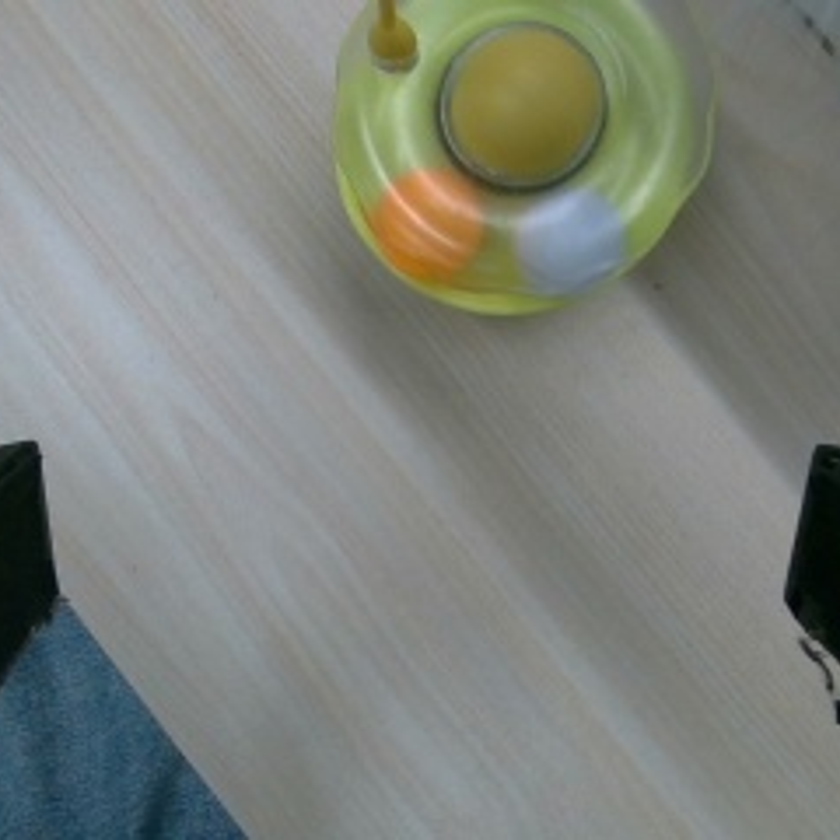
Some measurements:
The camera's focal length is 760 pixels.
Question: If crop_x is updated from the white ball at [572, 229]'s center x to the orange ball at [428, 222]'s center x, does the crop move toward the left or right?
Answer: left

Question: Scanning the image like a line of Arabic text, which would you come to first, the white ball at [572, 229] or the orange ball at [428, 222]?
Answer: the white ball

